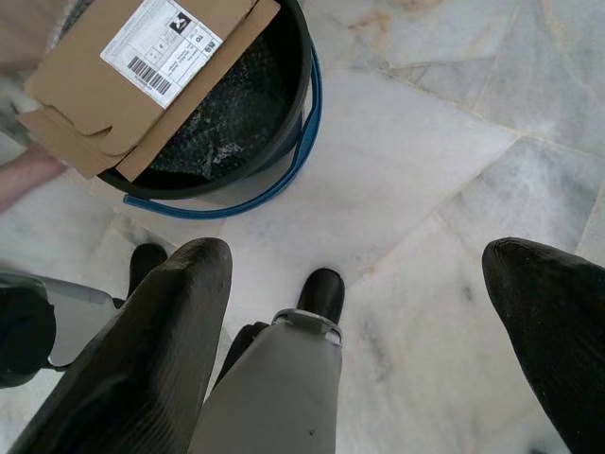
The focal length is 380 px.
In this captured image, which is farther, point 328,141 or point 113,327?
point 328,141

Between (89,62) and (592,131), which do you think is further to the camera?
(592,131)

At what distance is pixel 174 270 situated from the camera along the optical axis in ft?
0.245

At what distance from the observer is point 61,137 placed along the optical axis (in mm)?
398

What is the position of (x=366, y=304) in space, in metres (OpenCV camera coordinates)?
(0.105, 0.130, 0.625)

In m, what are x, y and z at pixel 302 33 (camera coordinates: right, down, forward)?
(0.000, -0.197, 0.393)

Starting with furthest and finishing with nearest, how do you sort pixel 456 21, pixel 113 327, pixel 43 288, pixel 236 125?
pixel 456 21 > pixel 236 125 > pixel 43 288 > pixel 113 327

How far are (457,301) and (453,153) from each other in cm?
23.9

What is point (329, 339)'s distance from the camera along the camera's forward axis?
0.325 m

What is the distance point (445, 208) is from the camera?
62.2 centimetres

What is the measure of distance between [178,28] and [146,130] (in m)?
0.113

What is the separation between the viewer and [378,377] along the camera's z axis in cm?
61.6

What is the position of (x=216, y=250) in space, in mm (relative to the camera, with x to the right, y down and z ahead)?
(-21, 6, 92)

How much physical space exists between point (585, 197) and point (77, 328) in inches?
28.41

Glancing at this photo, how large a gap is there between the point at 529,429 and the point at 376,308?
0.966 ft

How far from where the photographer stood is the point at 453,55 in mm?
636

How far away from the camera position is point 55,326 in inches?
13.92

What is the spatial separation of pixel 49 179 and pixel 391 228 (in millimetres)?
626

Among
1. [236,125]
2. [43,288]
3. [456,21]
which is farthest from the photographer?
[456,21]

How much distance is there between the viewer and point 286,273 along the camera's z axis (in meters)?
0.642

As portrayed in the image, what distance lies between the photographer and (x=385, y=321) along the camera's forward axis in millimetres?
620

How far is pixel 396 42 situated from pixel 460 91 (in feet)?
0.450

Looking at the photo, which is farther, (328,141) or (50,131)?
(328,141)
